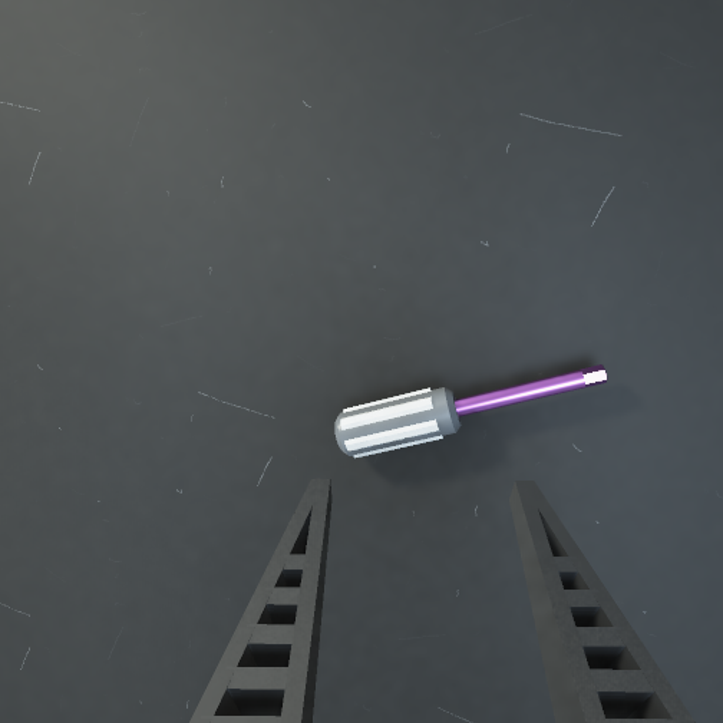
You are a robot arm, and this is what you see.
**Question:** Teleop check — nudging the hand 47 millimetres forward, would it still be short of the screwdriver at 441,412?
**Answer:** yep

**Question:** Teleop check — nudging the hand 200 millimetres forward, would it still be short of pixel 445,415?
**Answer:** nope

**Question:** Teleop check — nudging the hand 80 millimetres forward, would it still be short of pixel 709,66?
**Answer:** yep

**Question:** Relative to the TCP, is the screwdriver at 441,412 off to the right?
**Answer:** yep

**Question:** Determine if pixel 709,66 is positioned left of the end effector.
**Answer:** nope

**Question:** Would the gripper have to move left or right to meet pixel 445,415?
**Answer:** Going by the photo, right.

